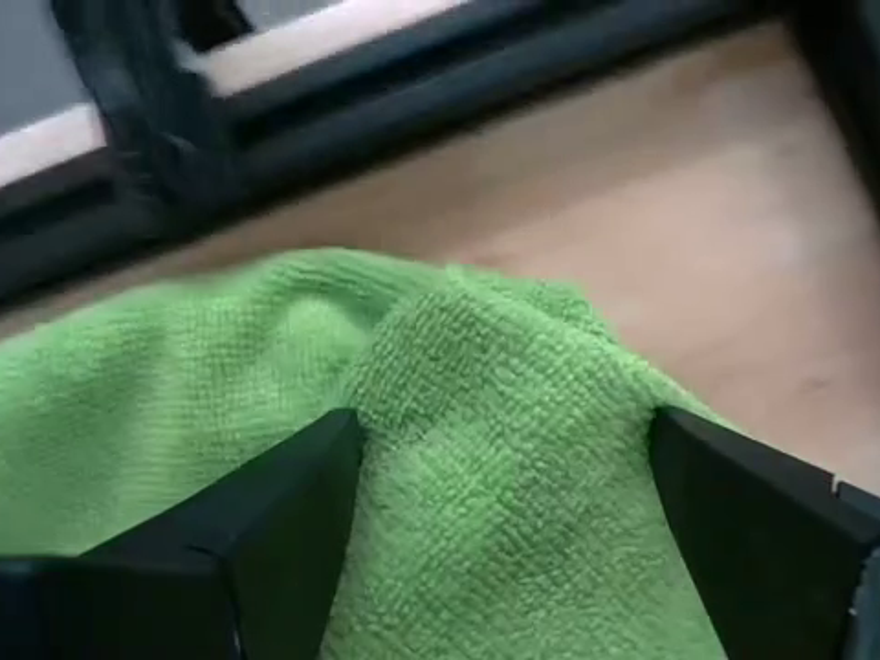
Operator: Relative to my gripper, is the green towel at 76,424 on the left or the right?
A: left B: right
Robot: A: left
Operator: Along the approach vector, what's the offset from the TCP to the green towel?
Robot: 0.4 inches
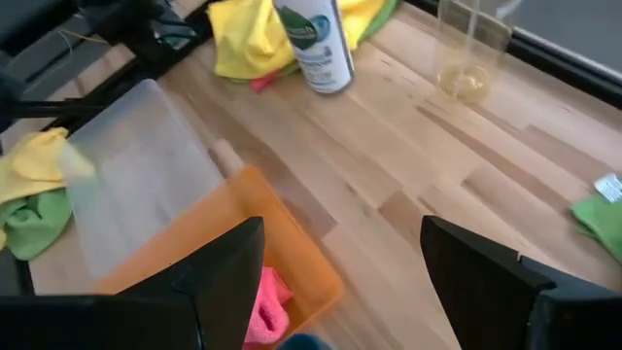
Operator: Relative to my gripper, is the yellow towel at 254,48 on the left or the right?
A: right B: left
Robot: B: left
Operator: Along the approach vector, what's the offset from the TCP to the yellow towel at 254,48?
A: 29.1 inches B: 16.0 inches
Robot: B: 16.0 inches
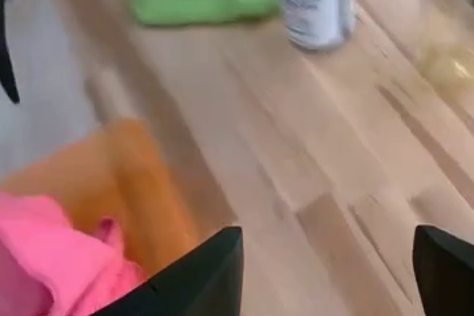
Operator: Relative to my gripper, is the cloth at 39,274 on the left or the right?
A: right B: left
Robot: B: left
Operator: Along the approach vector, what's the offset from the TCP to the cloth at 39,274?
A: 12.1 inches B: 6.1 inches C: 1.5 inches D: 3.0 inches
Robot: B: 6.1 inches
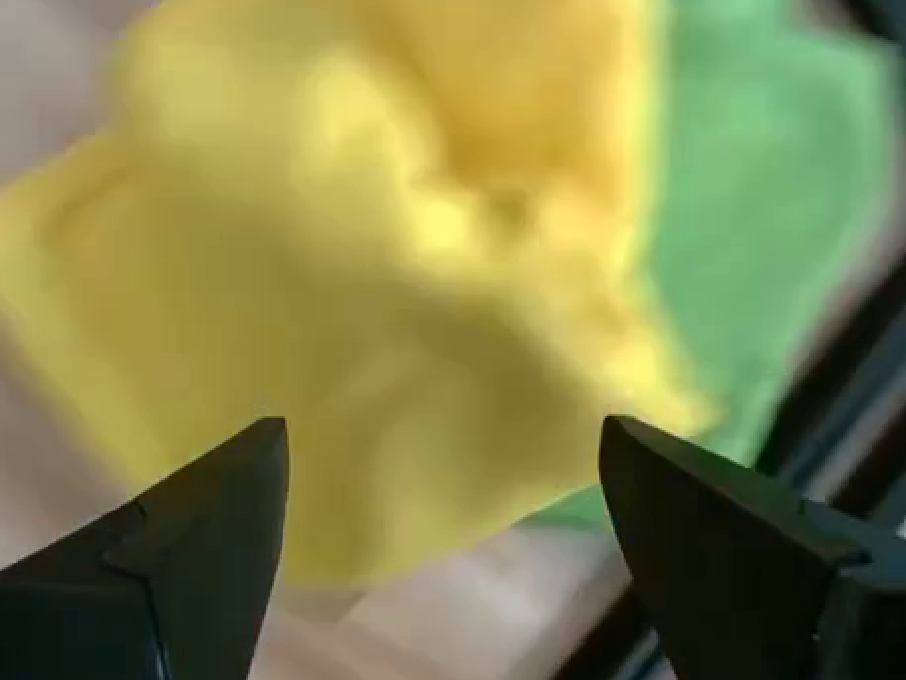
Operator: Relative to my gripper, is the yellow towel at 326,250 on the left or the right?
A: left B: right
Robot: A: left
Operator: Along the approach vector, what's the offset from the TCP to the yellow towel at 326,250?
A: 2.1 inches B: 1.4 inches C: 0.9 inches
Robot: A: 2.1 inches
